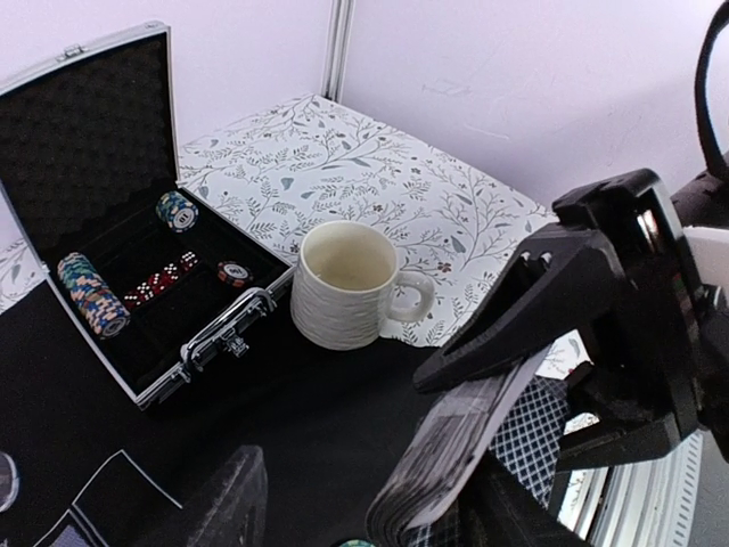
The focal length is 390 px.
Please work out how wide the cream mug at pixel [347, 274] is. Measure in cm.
~11.8 centimeters
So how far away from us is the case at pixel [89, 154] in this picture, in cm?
~31.7 centimeters
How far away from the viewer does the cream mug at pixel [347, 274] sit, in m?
~0.378 meters
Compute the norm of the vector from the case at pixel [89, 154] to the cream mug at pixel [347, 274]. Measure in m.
~0.297 meters
